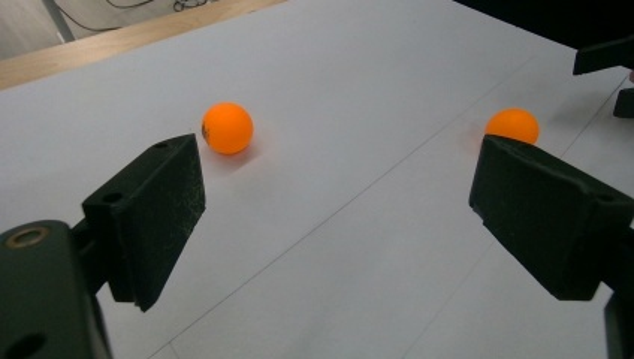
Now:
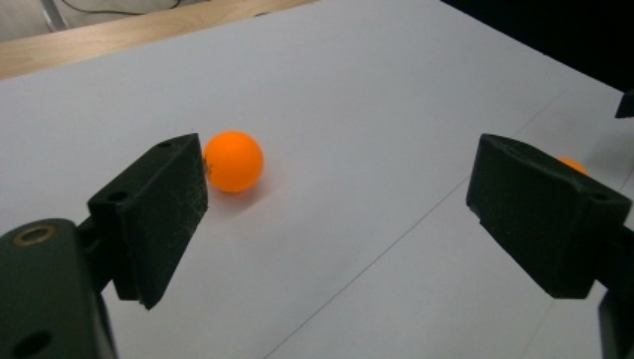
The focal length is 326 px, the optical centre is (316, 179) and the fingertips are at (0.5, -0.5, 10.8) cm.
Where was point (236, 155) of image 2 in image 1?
[230, 123]
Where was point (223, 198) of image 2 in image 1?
[220, 159]
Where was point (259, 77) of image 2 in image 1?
[251, 63]
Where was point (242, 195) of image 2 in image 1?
[237, 156]
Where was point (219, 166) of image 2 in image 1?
[215, 132]
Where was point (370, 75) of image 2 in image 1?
[352, 55]
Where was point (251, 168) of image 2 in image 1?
[243, 133]
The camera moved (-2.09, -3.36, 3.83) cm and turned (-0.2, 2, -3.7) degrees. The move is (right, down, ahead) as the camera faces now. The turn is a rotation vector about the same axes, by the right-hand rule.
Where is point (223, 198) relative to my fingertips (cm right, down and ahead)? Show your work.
Same point in image 1: (220, 159)
Lens distortion: small
Without the rotation = (220, 159) rotated by (0.2, -2, 3.7) degrees = (209, 151)
Shift in y = 151 − 198 = -47 px
Pixels from centre = 151 − 179 = -28 px
Depth = (focal length × move down − pixels from centre × move ahead) / shift = (326 × (-3.36) − (-28) × 3.83) / (-47) = (-1095.36 − (-107.24)) / (-47) = -988.12 / (-47) = 21.0 cm
Right of the camera = (x − centre x) × depth / focal length = (223 − 316) × 21.0 / 326 = -6.0 cm
Down from the camera = (y − centre y) × depth / focal length = (198 − 179) × 21.0 / 326 = 1.2 cm
From the fingertips = (right, down, depth) − fingertips = (-6.0, 1.2, 21.0) − (0.5, -0.5, 10.8) = (-6.5, 1.7, 10.2) cm
Is that point where the fingertips would close? no
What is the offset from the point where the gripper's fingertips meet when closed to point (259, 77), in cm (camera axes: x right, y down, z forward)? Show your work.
Same point in image 1: (251, 63)
Lens distortion: small
Without the rotation = (251, 63) rotated by (0.2, -2, 3.7) degrees = (247, 57)
Shift in y = 57 − 77 = -20 px
Pixels from centre = 57 − 179 = -122 px
Depth = (focal length × move down − pixels from centre × move ahead) / shift = (326 × (-3.36) − (-122) × 3.83) / (-20) = (-1095.36 − (-467.26)) / (-20) = -628.1 / (-20) = 31.4 cm
Right of the camera = (x − centre x) × depth / focal length = (259 − 316) × 31.4 / 326 = -5.5 cm
Down from the camera = (y − centre y) × depth / focal length = (77 − 179) × 31.4 / 326 = -9.8 cm
From the fingertips = (right, down, depth) − fingertips = (-5.5, -9.8, 31.4) − (0.5, -0.5, 10.8) = (-6.0, -9.3, 20.6) cm
Is that point where the fingertips would close? no
